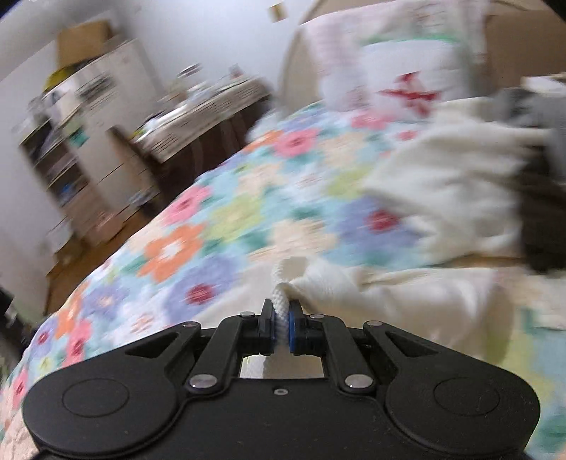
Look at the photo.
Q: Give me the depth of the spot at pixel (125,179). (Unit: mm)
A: Roughly 2412 mm.
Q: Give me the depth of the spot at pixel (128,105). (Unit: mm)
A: Roughly 2139 mm.
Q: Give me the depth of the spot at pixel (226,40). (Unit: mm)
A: Roughly 1143 mm.
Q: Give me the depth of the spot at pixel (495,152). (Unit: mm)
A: Roughly 257 mm.
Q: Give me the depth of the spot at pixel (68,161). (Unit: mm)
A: Roughly 2051 mm.
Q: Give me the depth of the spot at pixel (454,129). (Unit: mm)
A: Roughly 290 mm.
